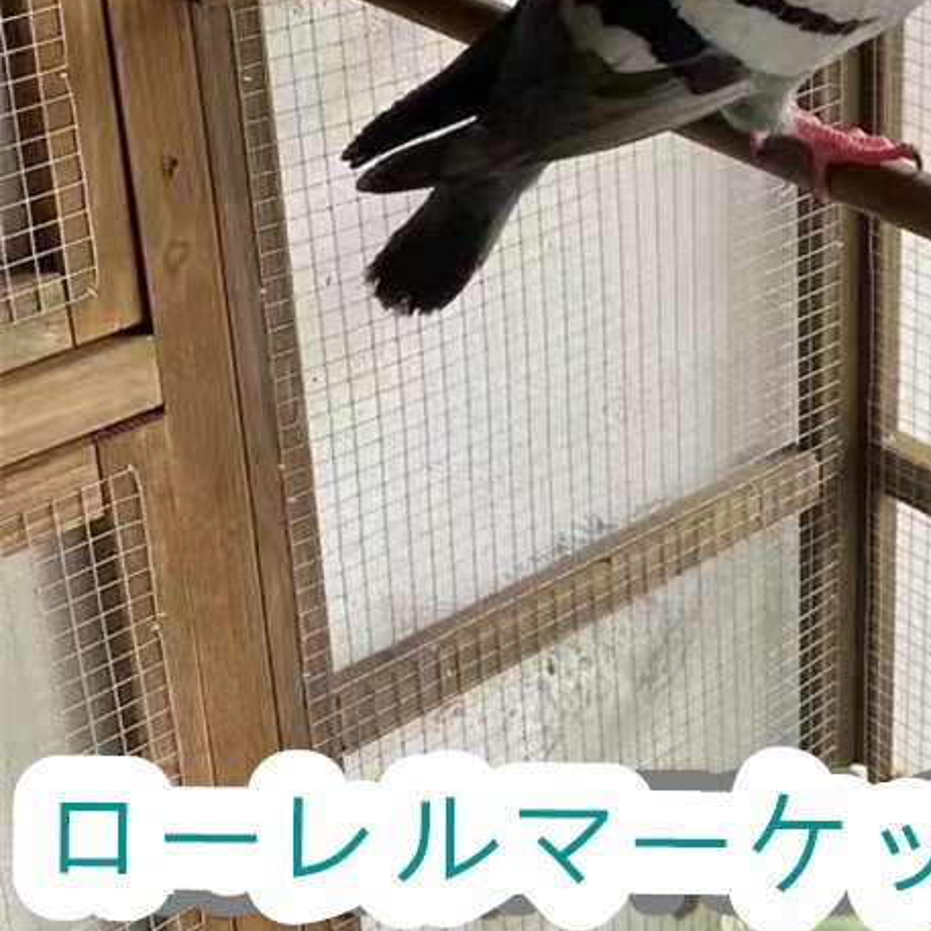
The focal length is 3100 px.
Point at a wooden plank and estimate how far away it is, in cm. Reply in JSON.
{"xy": [567, 595], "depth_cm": 130.3}
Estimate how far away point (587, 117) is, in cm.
94.8
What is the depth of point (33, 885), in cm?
116.3
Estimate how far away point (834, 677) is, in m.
1.490
